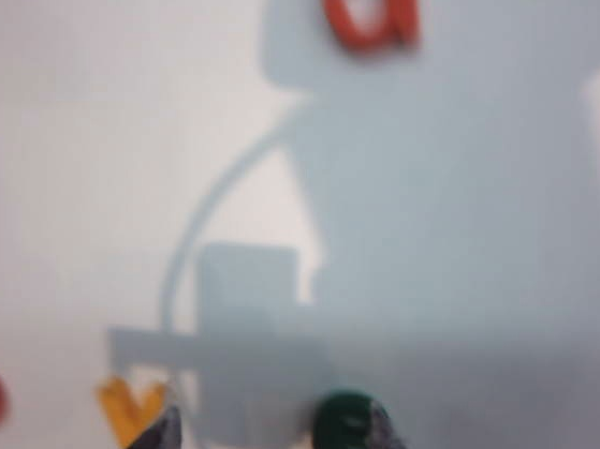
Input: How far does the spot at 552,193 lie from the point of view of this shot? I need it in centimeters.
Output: 11.0
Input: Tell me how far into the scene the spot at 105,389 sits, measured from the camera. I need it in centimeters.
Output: 15.3
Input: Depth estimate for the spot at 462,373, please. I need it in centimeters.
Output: 12.7
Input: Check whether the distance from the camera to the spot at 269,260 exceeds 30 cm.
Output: no
